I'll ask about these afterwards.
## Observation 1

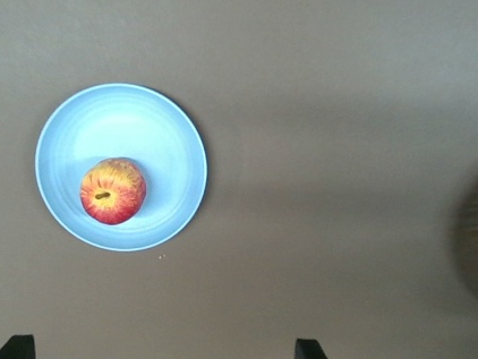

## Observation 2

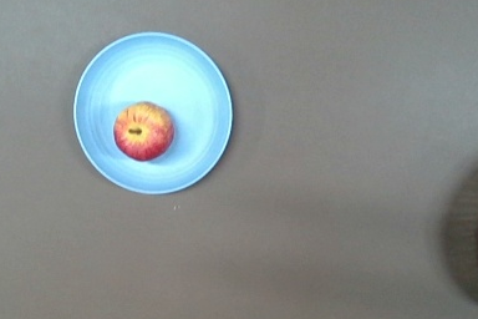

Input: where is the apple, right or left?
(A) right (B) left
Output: (B) left
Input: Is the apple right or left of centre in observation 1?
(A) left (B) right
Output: (A) left
